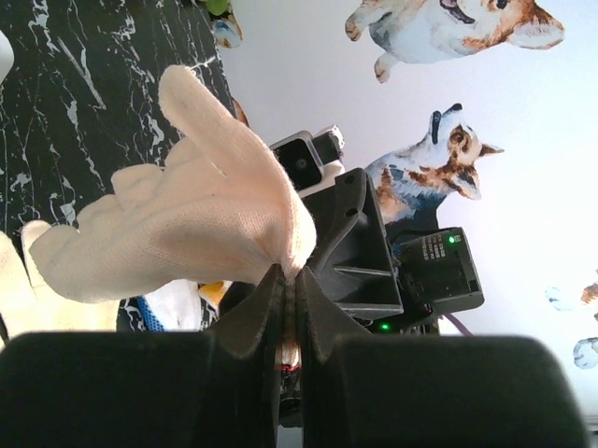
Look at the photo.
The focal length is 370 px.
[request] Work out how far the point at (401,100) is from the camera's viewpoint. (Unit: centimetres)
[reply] 69.3 centimetres
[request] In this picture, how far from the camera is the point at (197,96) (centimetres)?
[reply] 14.8 centimetres
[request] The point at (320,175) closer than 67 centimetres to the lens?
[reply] Yes
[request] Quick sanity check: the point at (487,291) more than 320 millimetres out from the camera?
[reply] Yes
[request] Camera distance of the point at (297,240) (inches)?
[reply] 5.6 inches
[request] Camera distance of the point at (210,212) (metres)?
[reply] 0.154 metres
